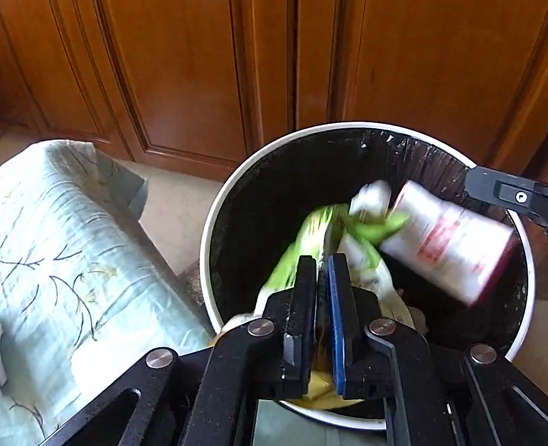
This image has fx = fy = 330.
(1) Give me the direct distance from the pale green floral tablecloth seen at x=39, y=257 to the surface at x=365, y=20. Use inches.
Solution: 18.0
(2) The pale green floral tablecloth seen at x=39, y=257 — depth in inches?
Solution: 8.1
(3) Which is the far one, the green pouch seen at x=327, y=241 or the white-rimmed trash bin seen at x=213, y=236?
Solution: white-rimmed trash bin
